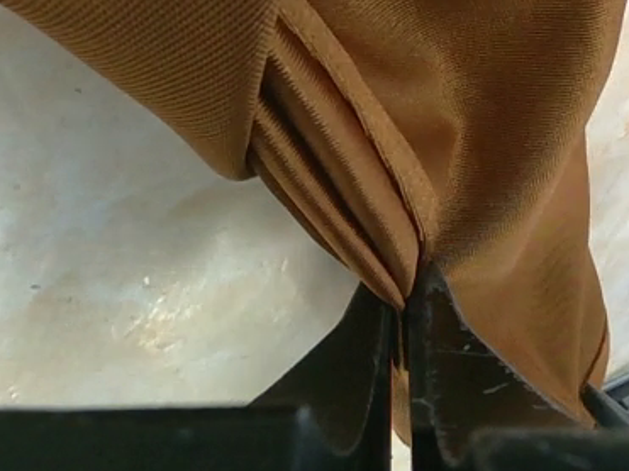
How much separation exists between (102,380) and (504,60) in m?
0.106

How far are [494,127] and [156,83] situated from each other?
66 mm

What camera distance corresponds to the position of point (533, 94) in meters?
0.131

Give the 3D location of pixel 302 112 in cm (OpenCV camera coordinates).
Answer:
(-0.1, -1.8, 10.9)

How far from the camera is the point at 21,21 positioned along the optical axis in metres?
0.098

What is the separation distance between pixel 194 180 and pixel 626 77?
0.137 m

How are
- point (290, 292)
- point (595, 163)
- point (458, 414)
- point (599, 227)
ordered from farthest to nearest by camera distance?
point (599, 227), point (595, 163), point (290, 292), point (458, 414)

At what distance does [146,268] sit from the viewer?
0.146 metres

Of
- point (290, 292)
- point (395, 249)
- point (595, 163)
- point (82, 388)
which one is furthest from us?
point (595, 163)

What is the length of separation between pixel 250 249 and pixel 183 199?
2.7 cm

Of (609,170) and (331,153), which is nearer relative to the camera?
(331,153)

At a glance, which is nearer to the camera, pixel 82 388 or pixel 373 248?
pixel 373 248

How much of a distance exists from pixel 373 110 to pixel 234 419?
0.091 metres

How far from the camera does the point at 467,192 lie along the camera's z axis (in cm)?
14.1

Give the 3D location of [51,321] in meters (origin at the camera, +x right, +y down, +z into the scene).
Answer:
(-0.048, 0.015, 0.142)

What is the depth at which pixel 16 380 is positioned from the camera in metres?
0.149

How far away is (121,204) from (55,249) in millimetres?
13

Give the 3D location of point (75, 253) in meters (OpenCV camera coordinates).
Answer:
(-0.041, 0.003, 0.133)

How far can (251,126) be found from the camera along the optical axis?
0.108m

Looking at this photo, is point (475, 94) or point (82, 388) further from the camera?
point (82, 388)

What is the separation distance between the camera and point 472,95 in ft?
0.441

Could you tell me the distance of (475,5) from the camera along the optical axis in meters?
0.123

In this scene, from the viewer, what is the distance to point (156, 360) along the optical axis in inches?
6.71
